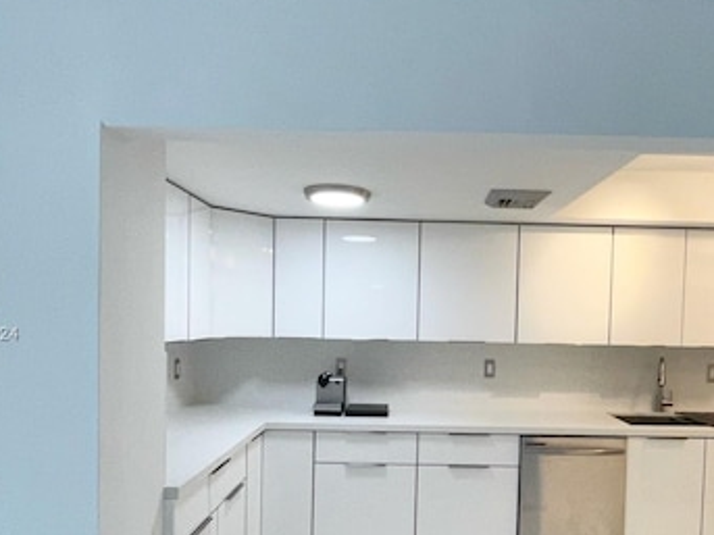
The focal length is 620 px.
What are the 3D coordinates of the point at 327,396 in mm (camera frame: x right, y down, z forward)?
(-167, 807, 3815)

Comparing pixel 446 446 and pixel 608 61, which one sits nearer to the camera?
pixel 608 61

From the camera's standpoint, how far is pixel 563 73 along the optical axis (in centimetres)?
164

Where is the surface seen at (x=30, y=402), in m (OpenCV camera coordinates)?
(-0.83, 0.36, 1.66)

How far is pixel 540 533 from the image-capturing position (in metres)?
3.24

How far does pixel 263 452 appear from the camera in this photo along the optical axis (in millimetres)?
3361

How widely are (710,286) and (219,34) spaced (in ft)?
10.2

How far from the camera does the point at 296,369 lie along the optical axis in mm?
4045

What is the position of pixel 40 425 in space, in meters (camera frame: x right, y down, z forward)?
(-0.80, 0.41, 1.65)

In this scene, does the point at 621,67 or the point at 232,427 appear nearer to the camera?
the point at 621,67

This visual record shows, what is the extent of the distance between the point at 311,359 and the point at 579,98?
2.77m

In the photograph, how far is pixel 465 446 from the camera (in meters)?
3.33

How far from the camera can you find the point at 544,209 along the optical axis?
320 centimetres

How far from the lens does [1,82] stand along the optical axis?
1736mm

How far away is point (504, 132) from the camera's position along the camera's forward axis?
5.42 ft

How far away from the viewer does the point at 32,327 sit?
66.0 inches

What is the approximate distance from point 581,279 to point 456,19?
232 cm

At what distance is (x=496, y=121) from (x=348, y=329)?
2.25 meters

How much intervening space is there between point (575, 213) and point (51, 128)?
2.76 metres

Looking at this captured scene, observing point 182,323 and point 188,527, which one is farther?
point 182,323

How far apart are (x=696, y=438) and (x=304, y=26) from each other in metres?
2.99

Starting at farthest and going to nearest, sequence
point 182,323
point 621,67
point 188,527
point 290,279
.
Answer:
point 290,279 > point 182,323 > point 188,527 > point 621,67

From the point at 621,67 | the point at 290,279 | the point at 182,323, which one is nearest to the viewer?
the point at 621,67
